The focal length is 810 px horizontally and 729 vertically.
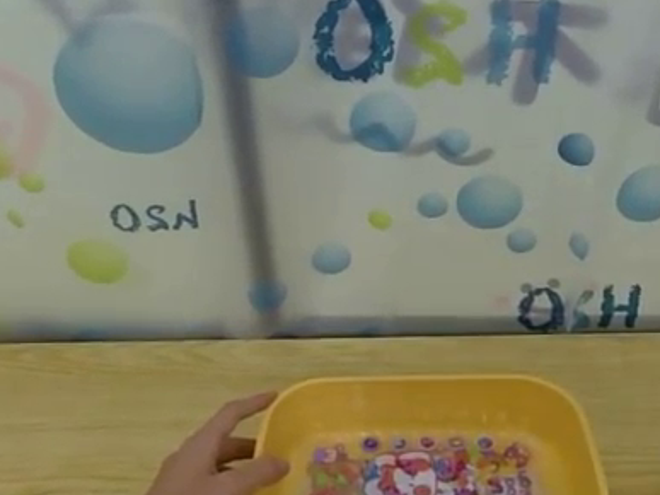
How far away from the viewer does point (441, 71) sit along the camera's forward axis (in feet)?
2.125

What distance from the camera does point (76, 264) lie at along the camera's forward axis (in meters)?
0.758

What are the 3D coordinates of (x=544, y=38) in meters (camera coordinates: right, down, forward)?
(0.171, -0.184, 0.624)

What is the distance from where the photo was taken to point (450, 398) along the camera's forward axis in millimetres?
691

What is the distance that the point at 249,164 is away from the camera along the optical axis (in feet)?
2.275

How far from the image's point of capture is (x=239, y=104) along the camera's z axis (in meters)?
0.660

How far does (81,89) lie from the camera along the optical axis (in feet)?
2.129

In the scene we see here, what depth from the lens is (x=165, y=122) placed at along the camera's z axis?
0.664 meters

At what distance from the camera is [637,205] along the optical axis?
2.324ft

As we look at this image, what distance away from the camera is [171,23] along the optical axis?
2.010 ft

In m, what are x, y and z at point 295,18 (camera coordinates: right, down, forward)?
(-0.027, -0.201, 0.623)

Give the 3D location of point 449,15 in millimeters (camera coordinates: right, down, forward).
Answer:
(95, -205, 623)
